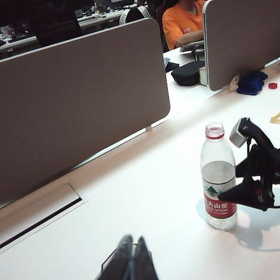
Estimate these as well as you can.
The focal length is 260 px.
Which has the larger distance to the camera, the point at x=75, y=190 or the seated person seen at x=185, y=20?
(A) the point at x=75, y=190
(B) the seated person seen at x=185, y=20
(B)
